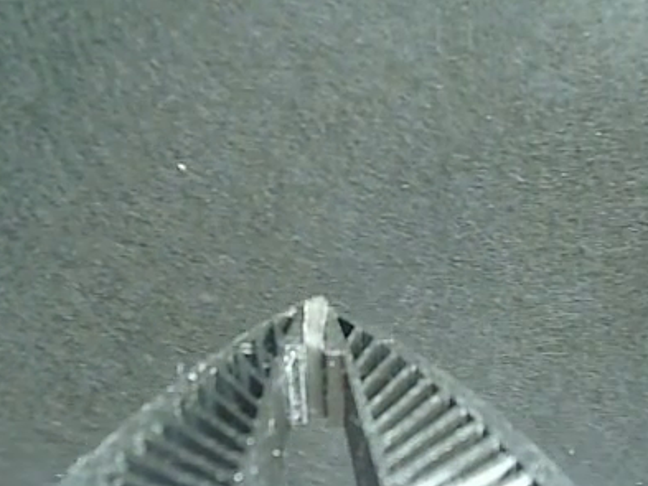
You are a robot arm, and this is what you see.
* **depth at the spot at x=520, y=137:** 19.1 centimetres.
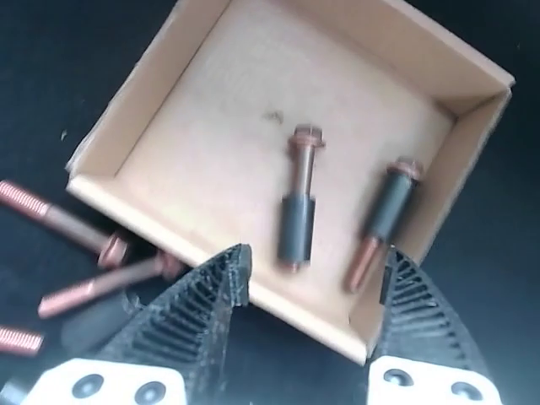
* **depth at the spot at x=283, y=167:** 22.2 centimetres.
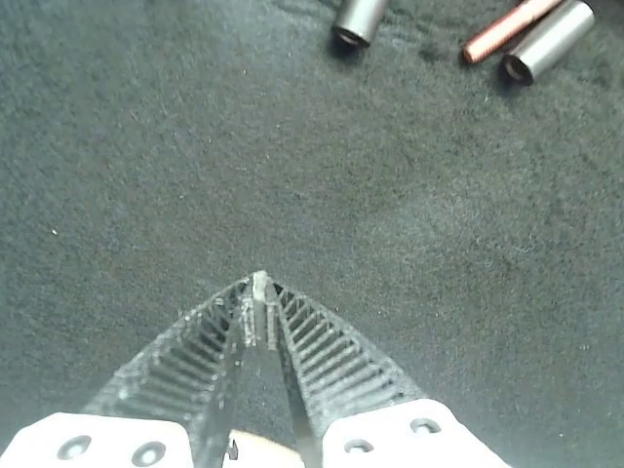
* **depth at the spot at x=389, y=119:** 19.7 centimetres.
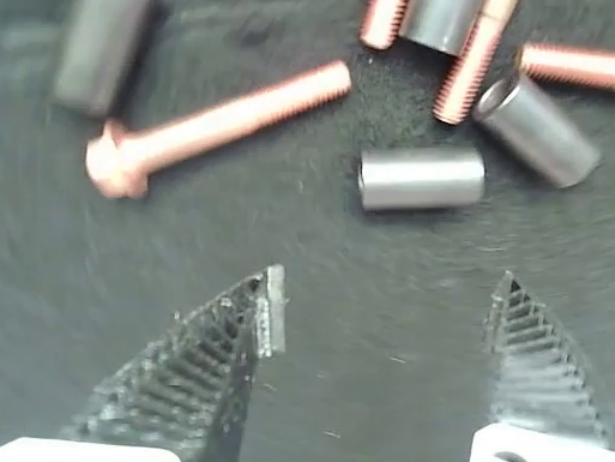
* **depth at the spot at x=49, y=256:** 18.0 centimetres.
